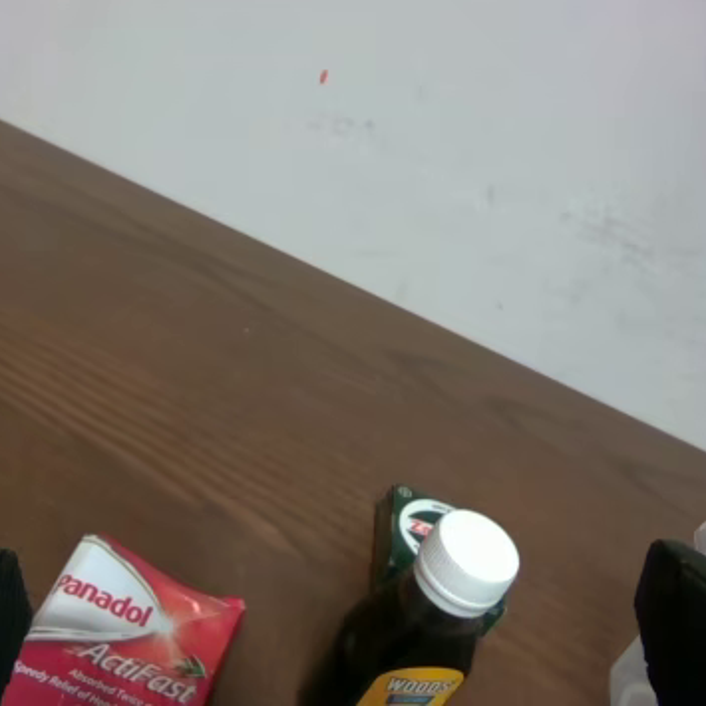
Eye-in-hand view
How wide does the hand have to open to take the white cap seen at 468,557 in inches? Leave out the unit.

1.1

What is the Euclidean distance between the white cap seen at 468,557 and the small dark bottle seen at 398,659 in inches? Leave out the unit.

1.8

